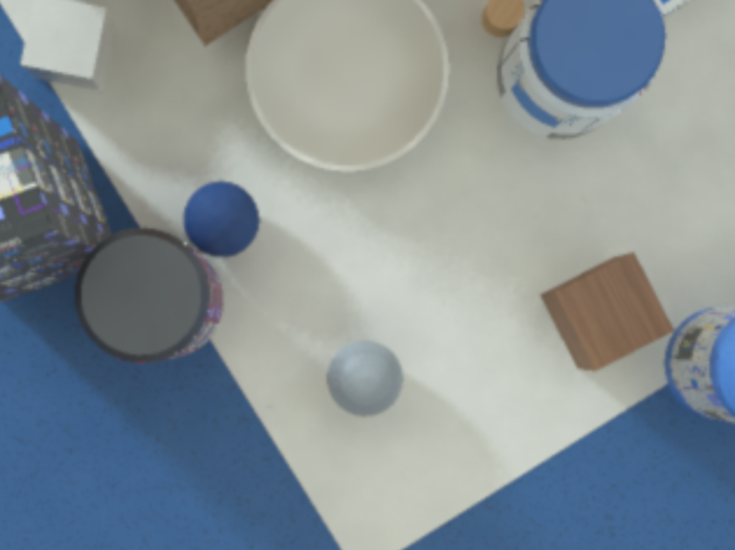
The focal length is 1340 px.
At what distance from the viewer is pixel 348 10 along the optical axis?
77.3 cm

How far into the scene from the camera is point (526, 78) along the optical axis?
2.293ft

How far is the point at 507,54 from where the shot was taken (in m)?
0.74

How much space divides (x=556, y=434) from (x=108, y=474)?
25.9 cm

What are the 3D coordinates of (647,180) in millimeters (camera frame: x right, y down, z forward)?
(161, -54, 785)

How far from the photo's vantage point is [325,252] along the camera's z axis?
0.77 metres

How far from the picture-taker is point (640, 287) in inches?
28.86

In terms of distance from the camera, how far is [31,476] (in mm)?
760

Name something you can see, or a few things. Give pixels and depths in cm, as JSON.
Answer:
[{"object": "ball", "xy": [220, 220], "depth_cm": 72.9}, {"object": "cube", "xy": [68, 43], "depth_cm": 73.2}]

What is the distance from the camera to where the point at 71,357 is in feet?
2.51

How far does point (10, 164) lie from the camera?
56.0cm

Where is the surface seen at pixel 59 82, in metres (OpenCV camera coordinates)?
(-0.177, -0.110, 0.770)

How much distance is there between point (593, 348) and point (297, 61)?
23.3 cm
